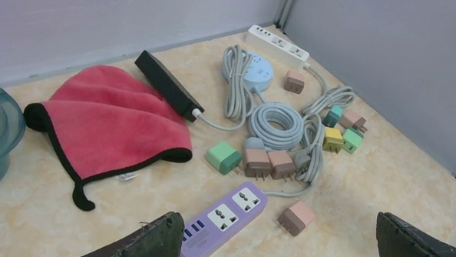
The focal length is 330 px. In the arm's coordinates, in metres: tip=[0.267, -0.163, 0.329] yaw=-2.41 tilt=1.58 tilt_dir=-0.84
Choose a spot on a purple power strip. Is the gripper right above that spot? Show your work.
Purple power strip: pixel (233, 211)
Spot straight below the gripper: below the picture
Offset right in the picture ≈ 0.014 m
Offset up in the picture ≈ 0.194 m
Picture right, in the arm's axes = (cos(yaw), sin(yaw)) = (cos(-2.41), sin(-2.41)) = (-0.744, -0.668)
Picture up, in the arm's axes = (-sin(yaw), cos(yaw)) = (0.668, -0.744)
Move = offset right · picture right + offset up · picture up = 0.014 · (-0.744, -0.668) + 0.194 · (0.668, -0.744) = (0.119, -0.154) m
Goal = tip + move = (0.267, -0.163) + (0.119, -0.154) = (0.386, -0.317) m
Distance to move = √(0.119² + (-0.154)²) = 0.195 m
Lined up (within 0.02 m)? 0.195 ≥ 0.02, so no
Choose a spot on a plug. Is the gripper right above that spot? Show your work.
Plug: pixel (296, 216)
Spot straight below the gripper: below the picture
Offset right in the picture ≈ 0.114 m
Offset up in the picture ≈ 0.211 m
Picture right, in the arm's axes = (cos(yaw), sin(yaw)) = (cos(-2.41), sin(-2.41)) = (-0.744, -0.668)
Picture up, in the arm's axes = (-sin(yaw), cos(yaw)) = (0.668, -0.744)
Move = offset right · picture right + offset up · picture up = 0.114 · (-0.744, -0.668) + 0.211 · (0.668, -0.744) = (0.056, -0.233) m
Goal = tip + move = (0.267, -0.163) + (0.056, -0.233) = (0.323, -0.396) m
Distance to move = √(0.056² + (-0.233)²) = 0.240 m
Lined up (within 0.02 m)? 0.240 ≥ 0.02, so no
